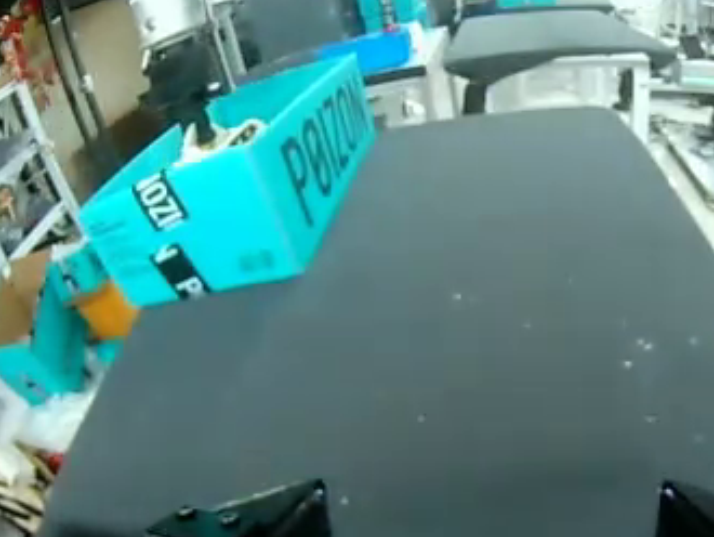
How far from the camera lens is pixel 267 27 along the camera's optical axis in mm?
1616

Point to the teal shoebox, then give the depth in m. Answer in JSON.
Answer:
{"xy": [252, 189], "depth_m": 0.439}

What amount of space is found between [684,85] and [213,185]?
124.30 inches

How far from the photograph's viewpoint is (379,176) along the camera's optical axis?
0.644 m

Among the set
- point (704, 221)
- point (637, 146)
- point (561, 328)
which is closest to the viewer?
point (561, 328)

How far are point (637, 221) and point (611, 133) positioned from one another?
25.7 cm

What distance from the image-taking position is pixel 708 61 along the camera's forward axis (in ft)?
7.081

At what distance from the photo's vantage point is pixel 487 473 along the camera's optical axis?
0.831 ft

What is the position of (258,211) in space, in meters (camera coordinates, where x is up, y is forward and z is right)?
(0.058, 0.453, -0.101)

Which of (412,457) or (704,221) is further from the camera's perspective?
(704,221)

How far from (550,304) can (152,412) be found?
1.273ft

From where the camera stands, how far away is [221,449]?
34.4 cm

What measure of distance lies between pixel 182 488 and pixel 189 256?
0.859ft

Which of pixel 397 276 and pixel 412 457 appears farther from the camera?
pixel 397 276

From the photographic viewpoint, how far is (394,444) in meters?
0.295

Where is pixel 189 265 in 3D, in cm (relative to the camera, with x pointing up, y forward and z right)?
(0.9, 51.4, -19.9)

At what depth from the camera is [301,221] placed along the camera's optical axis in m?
0.504

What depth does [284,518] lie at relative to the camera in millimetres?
86
